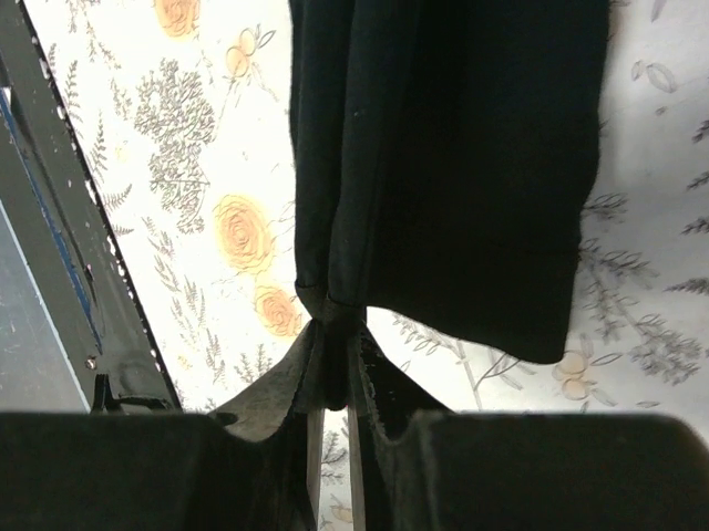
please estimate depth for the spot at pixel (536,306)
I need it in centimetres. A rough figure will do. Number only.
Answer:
16
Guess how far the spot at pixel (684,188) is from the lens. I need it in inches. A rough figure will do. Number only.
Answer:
5
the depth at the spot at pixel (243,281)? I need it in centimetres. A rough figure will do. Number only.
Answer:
24
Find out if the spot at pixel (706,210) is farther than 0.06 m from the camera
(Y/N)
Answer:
Y
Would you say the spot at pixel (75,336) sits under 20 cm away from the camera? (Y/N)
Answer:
N
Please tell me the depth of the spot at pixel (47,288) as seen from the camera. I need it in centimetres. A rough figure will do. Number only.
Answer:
35
